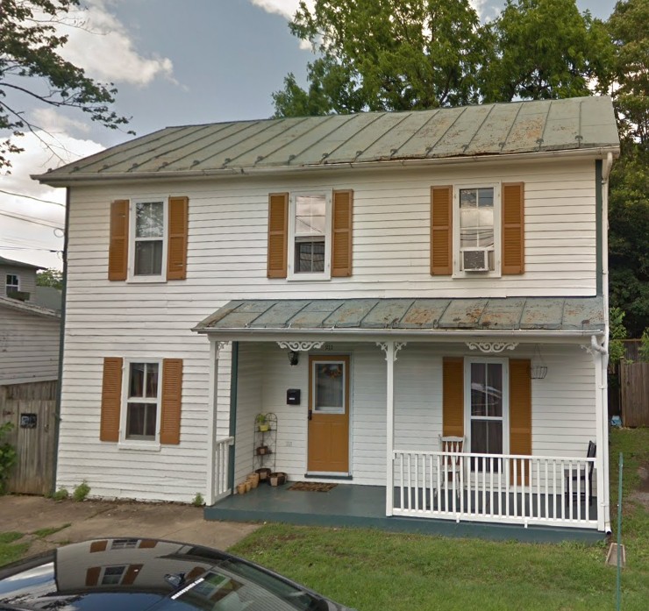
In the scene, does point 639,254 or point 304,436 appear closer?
point 304,436

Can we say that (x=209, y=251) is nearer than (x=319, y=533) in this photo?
No

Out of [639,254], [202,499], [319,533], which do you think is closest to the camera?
[319,533]

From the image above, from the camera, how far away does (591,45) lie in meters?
20.5

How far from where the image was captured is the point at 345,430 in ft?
31.9

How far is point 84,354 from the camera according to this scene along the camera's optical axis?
10.2m

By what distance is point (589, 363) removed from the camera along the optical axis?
864 centimetres

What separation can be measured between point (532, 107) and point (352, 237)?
15.6 feet

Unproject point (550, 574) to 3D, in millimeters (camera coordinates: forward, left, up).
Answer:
(6016, -2354, -2806)

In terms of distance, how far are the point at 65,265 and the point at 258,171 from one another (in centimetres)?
398

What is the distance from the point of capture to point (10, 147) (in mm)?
14734

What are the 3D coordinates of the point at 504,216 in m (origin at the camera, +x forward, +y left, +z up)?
(8.77, -2.74, 1.36)

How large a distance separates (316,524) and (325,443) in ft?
6.53

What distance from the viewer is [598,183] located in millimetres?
8500

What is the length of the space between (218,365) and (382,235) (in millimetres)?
3450

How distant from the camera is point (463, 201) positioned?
9.08 metres

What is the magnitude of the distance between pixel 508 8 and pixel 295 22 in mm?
8864

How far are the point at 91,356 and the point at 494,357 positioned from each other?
22.5 ft

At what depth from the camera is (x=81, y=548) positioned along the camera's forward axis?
10.4 feet

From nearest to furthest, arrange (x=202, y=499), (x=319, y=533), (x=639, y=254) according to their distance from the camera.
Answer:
1. (x=319, y=533)
2. (x=202, y=499)
3. (x=639, y=254)

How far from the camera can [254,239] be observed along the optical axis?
9789 millimetres

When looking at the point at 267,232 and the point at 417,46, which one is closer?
the point at 267,232

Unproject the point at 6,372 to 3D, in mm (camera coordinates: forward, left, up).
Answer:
(14438, 7952, -1689)
